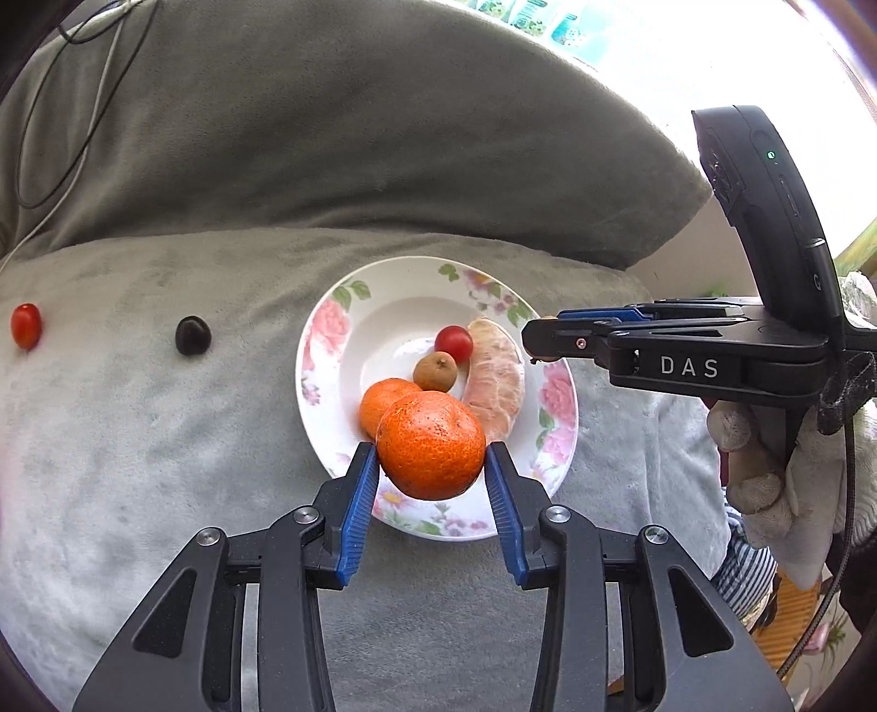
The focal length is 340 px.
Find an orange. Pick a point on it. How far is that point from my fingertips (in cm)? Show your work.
Where the fingertips would meet: at (431, 451), depth ≈ 13.1 cm
Orange: at (431, 438), depth ≈ 10.5 cm
Ahead = object depth − fingertip depth = 10.5 − 13.1 = -2.6 cm
Right of the fingertips ≈ 0.0 cm
Down from the fingertips ≈ -1.1 cm
Total distance = √(ahead² + right² + down²) = √((-2.6)² + 0.0² + (-1.1)²) = 2.8 cm
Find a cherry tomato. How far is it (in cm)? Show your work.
Position in the image: (452, 339)
Edges: (439, 332), (471, 352)
Span in the image = √((471 − 439)² + (352 − 332)²) = 38 px
True span ≈ 2.4 cm
Distance = focal length × true span / span in the image = 340 × 2.4 / 38 = 21.5 cm
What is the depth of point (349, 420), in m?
0.172
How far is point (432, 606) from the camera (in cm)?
14.9
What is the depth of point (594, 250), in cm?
36.4
